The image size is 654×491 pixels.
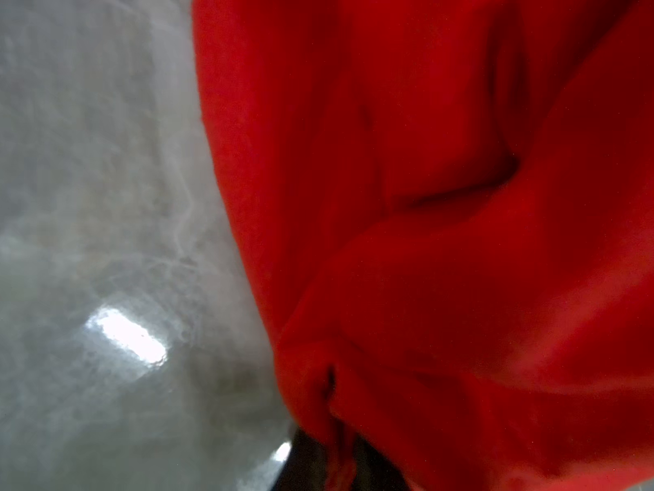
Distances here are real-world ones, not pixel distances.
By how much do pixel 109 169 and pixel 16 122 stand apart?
2.4 centimetres

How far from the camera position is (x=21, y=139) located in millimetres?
79

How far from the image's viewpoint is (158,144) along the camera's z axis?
0.088 metres

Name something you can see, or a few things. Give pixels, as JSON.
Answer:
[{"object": "cloth", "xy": [455, 213]}]

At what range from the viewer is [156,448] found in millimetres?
90

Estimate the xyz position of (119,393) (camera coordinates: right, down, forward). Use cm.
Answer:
(-6.3, 4.2, 8.7)

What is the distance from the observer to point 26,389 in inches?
3.18

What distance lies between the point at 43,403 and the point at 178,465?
42 millimetres

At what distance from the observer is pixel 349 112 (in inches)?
3.47

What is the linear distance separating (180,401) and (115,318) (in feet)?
0.104

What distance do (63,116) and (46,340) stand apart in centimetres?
6.0

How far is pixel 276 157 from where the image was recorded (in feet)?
0.293

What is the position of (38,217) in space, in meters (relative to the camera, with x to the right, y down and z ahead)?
(-0.081, -0.008, 0.080)

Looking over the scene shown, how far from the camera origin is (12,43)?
7.8 centimetres

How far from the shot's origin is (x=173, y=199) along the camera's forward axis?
0.293ft
